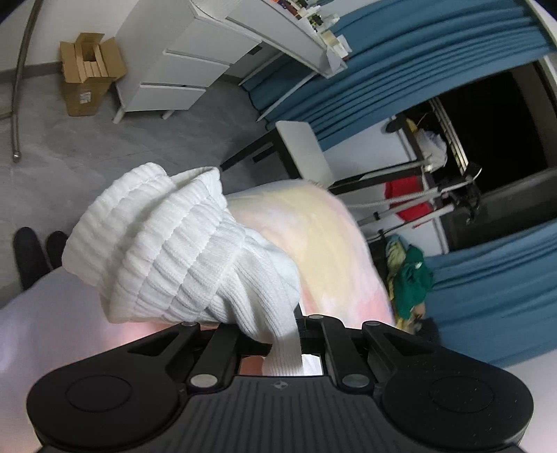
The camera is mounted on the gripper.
- What distance separates the point at [356, 31] from the camera, in m?
- Estimated at 1.36 metres.
- For the point at [64, 151] and the point at [493, 282], which is farther from the camera?
- The point at [493, 282], by depth.
- depth from camera for the point at [417, 67]
Report lengths in m.
- Roughly 1.31 metres from the viewpoint.
- is the point at [197, 67] further away than 0.6 metres from cam
- Yes.
